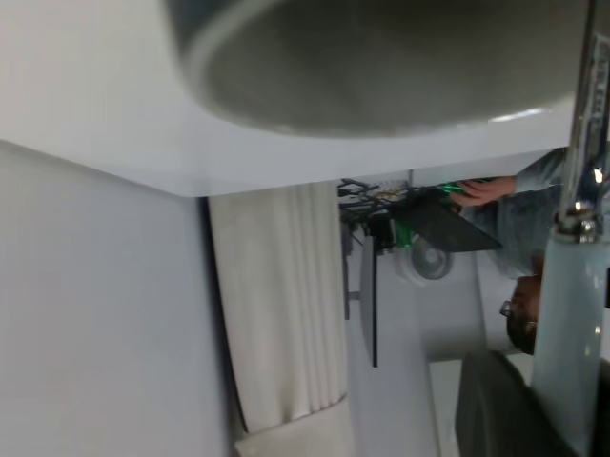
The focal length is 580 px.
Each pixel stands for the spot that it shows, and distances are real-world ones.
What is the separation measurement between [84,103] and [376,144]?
284mm

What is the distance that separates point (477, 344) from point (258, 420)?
203.6cm

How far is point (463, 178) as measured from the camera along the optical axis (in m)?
1.399

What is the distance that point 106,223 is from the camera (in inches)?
21.75

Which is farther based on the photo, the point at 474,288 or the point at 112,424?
the point at 474,288

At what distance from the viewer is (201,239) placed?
786 mm

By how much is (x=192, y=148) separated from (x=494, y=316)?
2.377 meters

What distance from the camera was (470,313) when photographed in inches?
103.81

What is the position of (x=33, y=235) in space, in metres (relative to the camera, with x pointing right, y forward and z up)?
(-0.204, 0.449, -0.001)

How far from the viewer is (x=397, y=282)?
8.802ft

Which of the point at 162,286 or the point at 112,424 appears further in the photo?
the point at 162,286

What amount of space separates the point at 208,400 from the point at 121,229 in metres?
0.290

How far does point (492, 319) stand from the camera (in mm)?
2621

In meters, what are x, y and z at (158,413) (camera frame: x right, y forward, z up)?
(-0.151, 0.621, -0.191)

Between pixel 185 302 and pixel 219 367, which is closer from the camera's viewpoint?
pixel 185 302

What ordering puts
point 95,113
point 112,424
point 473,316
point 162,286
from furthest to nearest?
point 473,316, point 162,286, point 112,424, point 95,113

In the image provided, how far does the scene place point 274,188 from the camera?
0.759 m

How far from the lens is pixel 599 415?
110mm

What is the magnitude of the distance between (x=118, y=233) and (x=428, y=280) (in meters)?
2.158

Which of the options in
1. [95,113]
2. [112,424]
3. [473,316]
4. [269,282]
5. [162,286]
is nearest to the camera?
[95,113]

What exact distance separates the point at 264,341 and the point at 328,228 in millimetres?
178

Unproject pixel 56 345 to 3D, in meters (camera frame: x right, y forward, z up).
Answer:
(-0.193, 0.463, -0.088)

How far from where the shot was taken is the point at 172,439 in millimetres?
648
